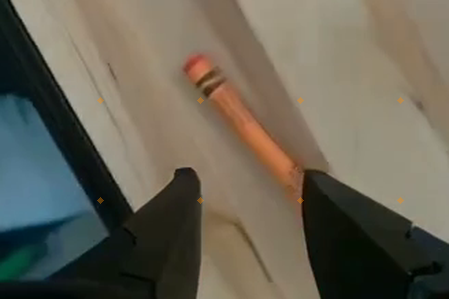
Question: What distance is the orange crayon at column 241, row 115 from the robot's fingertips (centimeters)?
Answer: 5.1 centimeters

